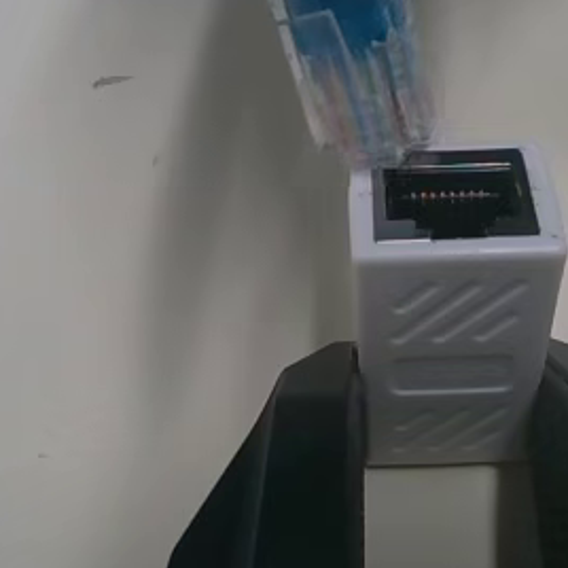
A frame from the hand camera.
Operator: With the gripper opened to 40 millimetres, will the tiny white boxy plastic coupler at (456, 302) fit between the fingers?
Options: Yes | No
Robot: Yes
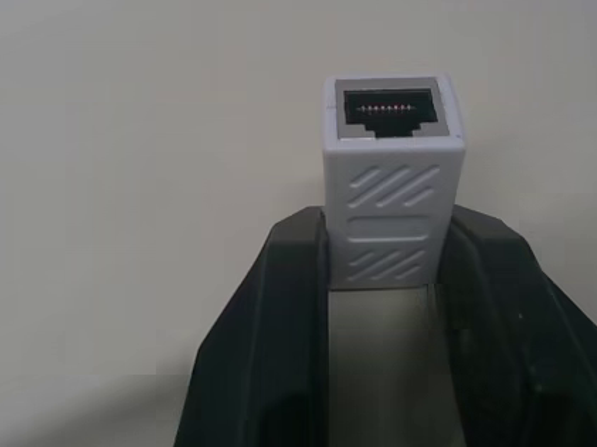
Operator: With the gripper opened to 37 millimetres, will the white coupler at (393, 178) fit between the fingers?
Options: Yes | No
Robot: Yes
